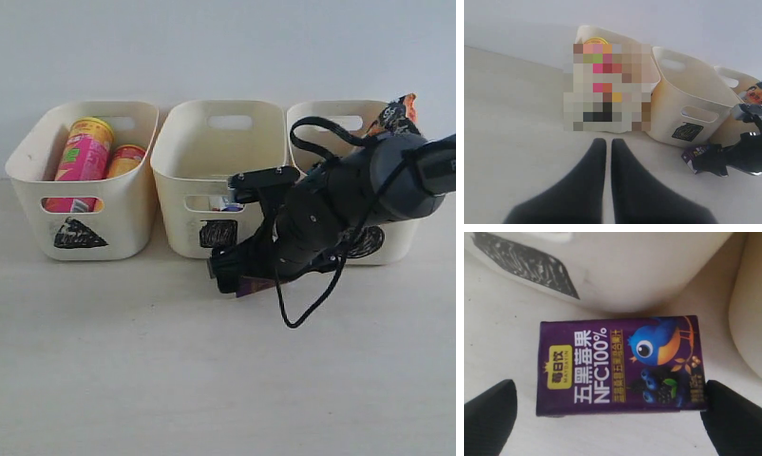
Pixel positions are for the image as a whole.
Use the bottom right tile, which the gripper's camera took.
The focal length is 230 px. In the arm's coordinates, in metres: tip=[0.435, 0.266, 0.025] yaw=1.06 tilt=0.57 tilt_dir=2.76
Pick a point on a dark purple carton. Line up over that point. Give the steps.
Dark purple carton: at (617, 367)
Spot straight below the gripper: (611, 395)
Offset right in the image ≈ 0.003 m
Offset up in the image ≈ 0.014 m
Image right, in the arm's axes = (cos(yaw), sin(yaw)) = (cos(1.06), sin(1.06)) = (0.489, 0.872)
Image up, in the arm's axes = (-sin(yaw), cos(yaw)) = (-0.872, 0.489)
Move = offset right × image right + offset up × image up = 0.003 × (0.489, 0.872) + 0.014 × (-0.872, 0.489) = (-0.011, 0.009) m
Goal = tip + move = (0.435, 0.266) + (-0.011, 0.009) = (0.424, 0.275) m
Distance to move = √((-0.011)² + 0.009²) = 0.014 m
Lined up to begin with (within 0.02 m)? 0.014 < 0.02, so yes
